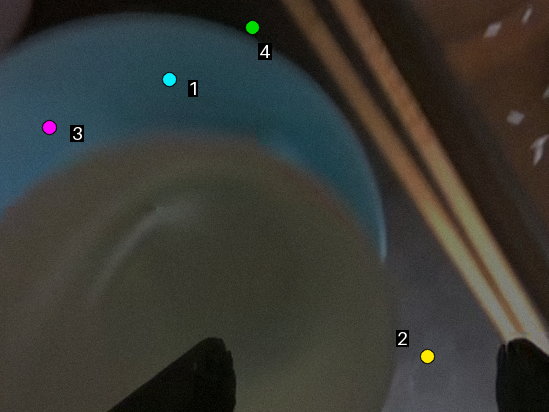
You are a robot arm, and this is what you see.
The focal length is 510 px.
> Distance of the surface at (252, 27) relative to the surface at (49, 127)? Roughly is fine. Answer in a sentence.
That's roughly 0.07 m.
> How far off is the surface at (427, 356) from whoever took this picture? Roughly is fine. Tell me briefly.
Estimated at 0.18 m.
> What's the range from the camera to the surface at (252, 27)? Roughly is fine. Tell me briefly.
Roughly 0.18 m from the viewpoint.
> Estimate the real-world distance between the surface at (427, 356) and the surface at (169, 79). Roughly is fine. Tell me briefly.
~0.13 m
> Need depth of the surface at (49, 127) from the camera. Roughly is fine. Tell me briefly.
Roughly 0.15 m from the viewpoint.
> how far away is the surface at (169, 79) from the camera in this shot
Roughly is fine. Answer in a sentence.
The camera is 0.14 m from the surface at (169, 79).
